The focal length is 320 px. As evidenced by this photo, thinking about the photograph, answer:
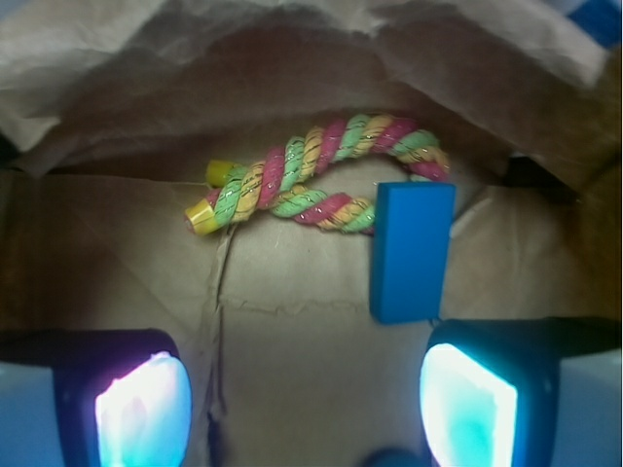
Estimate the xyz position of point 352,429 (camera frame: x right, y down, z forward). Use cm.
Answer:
(2.7, 9.3, 15.1)

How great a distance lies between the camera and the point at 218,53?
0.110 m

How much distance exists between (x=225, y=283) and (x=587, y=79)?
0.475 ft

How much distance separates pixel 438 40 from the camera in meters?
0.091

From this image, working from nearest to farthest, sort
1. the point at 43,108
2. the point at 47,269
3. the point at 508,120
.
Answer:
the point at 43,108 → the point at 508,120 → the point at 47,269

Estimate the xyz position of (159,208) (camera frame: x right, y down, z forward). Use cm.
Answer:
(-6.2, -1.4, 14.5)

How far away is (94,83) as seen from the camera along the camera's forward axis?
0.061 m

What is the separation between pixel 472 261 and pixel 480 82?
9.1 centimetres

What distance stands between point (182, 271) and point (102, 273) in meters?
0.036

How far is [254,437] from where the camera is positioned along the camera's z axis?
147 mm

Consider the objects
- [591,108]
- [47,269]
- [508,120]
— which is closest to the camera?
[591,108]

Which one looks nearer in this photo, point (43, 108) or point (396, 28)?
point (43, 108)

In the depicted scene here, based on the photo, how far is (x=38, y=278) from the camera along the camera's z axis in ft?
0.458

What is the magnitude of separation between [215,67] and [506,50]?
3.75 inches

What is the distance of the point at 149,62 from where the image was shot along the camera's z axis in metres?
0.064

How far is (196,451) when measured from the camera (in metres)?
0.143

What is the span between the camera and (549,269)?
156 mm

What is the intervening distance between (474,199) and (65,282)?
200 millimetres

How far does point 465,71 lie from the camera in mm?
99

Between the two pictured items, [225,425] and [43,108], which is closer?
[43,108]

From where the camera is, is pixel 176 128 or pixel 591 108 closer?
pixel 591 108

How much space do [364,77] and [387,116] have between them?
0.070 feet

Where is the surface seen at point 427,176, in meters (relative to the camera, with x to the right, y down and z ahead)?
(0.061, -0.029, 0.147)
